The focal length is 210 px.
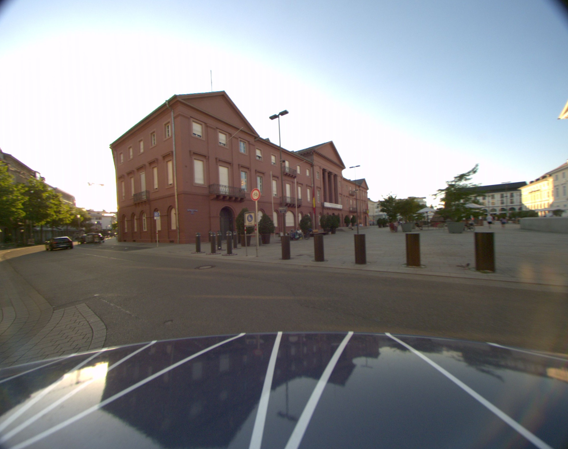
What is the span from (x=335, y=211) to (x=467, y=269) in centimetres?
4630

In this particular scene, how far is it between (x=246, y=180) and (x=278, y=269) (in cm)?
2195

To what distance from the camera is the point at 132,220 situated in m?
27.9

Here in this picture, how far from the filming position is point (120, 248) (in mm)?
20123

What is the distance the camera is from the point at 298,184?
39.4m

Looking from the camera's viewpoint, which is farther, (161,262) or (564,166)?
(564,166)

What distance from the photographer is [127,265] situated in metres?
10.6

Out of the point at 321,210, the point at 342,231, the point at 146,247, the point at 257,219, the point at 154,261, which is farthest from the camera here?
the point at 321,210

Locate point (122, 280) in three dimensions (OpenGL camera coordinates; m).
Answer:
(-5.66, -1.98, -7.24)

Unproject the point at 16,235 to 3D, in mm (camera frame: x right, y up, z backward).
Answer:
(-56188, -2377, -42973)

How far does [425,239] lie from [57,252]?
33925mm

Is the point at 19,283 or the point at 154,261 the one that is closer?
the point at 19,283

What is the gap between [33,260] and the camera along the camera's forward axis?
15.3 meters

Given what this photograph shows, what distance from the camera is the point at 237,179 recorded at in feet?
85.9

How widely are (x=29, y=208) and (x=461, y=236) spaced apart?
59.2 metres

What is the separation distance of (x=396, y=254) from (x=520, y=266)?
3.85 metres

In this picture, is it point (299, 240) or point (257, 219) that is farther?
point (257, 219)

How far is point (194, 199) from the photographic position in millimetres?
21209

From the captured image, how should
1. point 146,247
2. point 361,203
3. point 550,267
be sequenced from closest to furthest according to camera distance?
1. point 550,267
2. point 146,247
3. point 361,203

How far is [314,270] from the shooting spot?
7182mm

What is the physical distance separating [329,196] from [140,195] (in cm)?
4290

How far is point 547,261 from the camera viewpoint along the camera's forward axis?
7.08 metres

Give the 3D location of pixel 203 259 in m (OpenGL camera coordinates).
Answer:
(-4.15, -1.81, -10.69)
